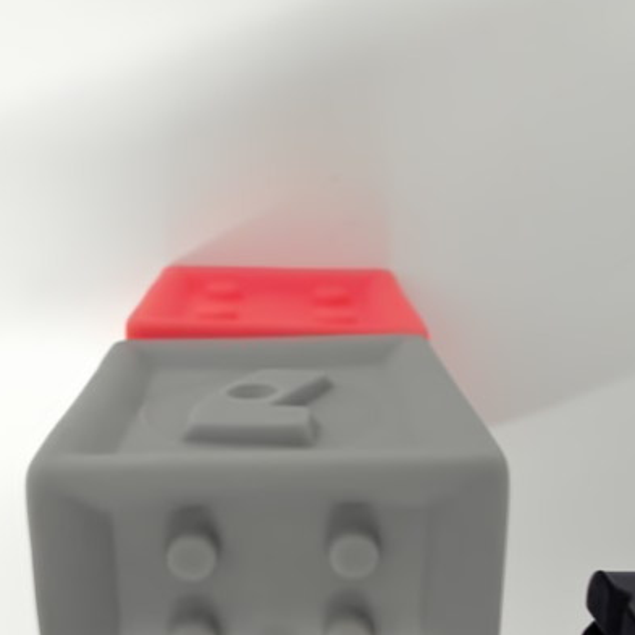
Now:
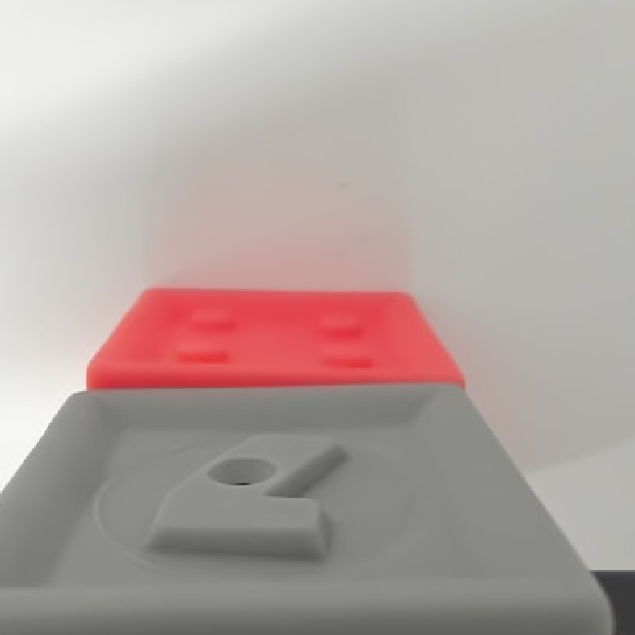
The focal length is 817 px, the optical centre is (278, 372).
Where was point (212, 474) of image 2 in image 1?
[229, 393]
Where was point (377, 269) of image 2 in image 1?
[363, 248]
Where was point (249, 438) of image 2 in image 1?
[257, 370]
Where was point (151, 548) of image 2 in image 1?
[185, 439]
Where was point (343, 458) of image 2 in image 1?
[329, 385]
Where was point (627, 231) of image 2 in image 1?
[575, 217]
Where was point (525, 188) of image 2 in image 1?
[488, 180]
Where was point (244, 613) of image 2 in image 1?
[256, 470]
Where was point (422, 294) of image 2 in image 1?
[401, 271]
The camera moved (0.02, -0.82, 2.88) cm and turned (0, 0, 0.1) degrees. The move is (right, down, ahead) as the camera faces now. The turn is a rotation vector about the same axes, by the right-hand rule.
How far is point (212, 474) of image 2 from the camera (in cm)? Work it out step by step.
Same point in image 1: (229, 393)
Lens distortion: small
Corrected for the turn = (229, 393) rotated by (0, 0, -0.1) degrees = (229, 393)
Parallax in y = 393 - 474 = -81 px
Pixels from centre = 393 - 372 = 21 px
Depth = (focal length * move down - pixels from centre * move ahead) / parallax = (817 * (-0.82) - 21 * 2.88) / (-81) = (-669.94 - 60.48) / (-81) = -730.42 / (-81) = 9.0 cm
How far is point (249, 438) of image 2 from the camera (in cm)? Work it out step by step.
Same point in image 1: (257, 370)
Lens distortion: small
Corrected for the turn = (257, 370) rotated by (0, 0, -0.1) degrees = (257, 370)
Parallax in y = 370 - 438 = -68 px
Pixels from centre = 370 - 372 = -2 px
Depth = (focal length * move down - pixels from centre * move ahead) / parallax = (817 * (-0.82) - (-2) * 2.88) / (-68) = (-669.94 - (-5.76)) / (-68) = -664.18 / (-68) = 9.8 cm
